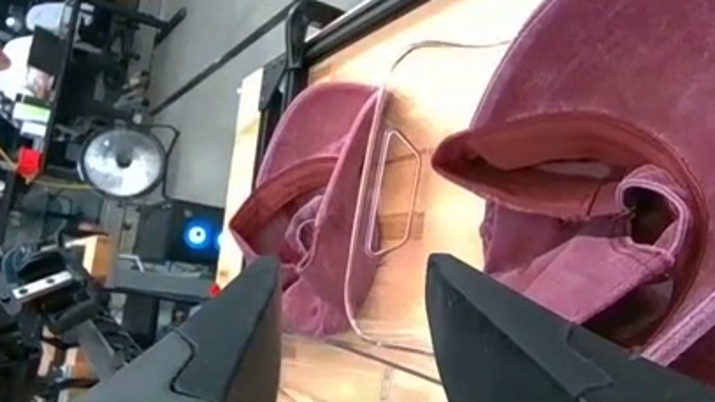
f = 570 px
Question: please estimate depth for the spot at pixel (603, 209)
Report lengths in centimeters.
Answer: Looks like 27.9 centimeters.

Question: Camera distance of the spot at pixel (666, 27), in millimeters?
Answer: I'd estimate 226 millimeters.

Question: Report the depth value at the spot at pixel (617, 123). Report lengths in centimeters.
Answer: 25.6 centimeters or so.

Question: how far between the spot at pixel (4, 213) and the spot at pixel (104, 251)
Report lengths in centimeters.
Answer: Looks like 283.2 centimeters.

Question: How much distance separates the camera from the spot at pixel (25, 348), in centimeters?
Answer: The camera is 37.4 centimeters from the spot at pixel (25, 348).

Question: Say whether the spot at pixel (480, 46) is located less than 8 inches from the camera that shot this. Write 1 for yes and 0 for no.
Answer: 0

